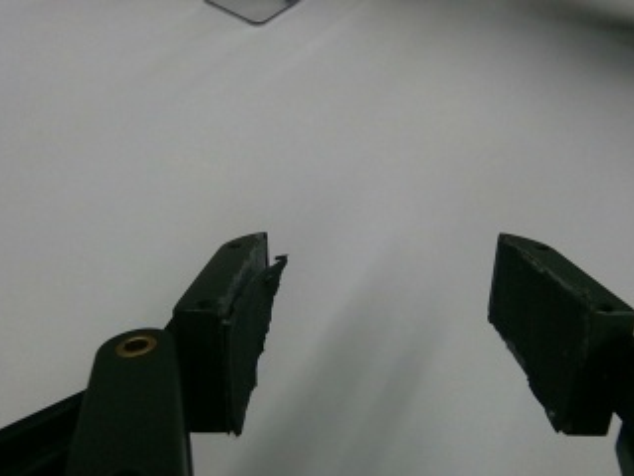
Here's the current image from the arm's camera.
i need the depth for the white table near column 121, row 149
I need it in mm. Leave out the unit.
250
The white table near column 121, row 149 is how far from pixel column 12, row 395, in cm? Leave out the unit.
13.4
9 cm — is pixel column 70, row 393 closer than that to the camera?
no
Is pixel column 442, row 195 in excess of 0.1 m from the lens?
yes
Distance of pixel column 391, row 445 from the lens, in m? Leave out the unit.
0.170
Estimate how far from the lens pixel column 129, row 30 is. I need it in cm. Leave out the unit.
30.9
